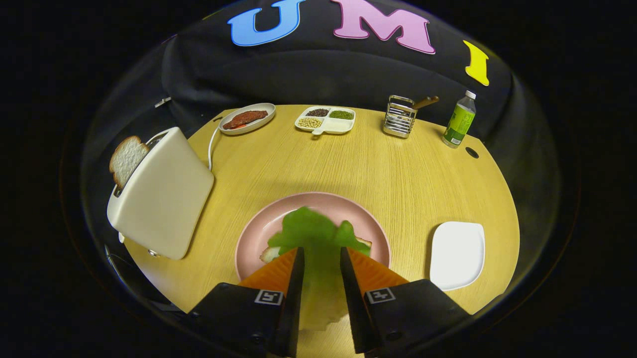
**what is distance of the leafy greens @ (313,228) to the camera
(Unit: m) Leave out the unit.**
0.202

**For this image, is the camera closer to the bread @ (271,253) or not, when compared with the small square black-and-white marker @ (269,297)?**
No

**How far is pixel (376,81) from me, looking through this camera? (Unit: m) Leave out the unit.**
0.446

